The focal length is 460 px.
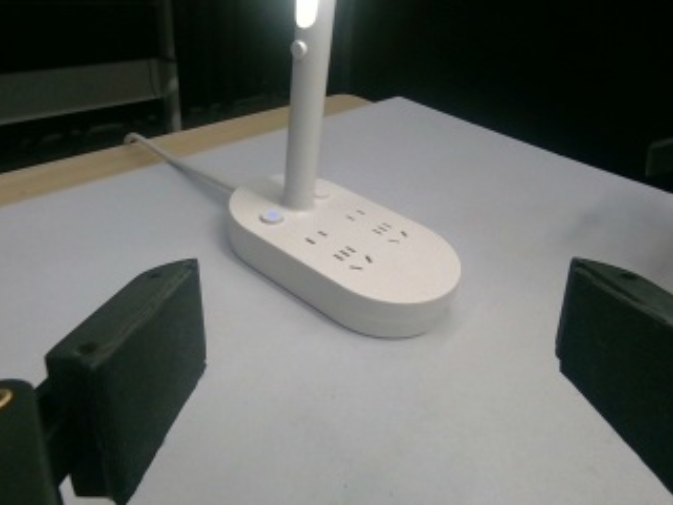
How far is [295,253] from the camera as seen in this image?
28.9cm

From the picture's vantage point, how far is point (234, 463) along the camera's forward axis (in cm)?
20.7

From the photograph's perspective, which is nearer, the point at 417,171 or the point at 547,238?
the point at 547,238

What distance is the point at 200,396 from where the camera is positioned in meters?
0.234

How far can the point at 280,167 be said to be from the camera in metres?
0.458

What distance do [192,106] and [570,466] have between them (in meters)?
2.438

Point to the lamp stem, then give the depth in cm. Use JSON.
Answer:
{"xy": [303, 104], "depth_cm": 28.5}

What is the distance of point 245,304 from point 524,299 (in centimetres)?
19.9

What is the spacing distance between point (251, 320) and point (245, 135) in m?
0.341

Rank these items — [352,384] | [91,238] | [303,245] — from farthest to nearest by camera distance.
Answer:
[91,238]
[303,245]
[352,384]

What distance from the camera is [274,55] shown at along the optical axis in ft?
8.338

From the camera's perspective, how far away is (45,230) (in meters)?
0.329

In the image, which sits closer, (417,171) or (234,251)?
(234,251)

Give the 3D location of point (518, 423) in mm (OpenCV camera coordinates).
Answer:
(97, 92, 242)

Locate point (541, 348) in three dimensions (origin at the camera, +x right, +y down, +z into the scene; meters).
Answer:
(0.132, 0.062, 0.292)

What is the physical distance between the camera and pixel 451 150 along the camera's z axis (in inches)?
21.49

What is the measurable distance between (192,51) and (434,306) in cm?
227.2

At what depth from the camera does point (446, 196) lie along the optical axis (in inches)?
17.67
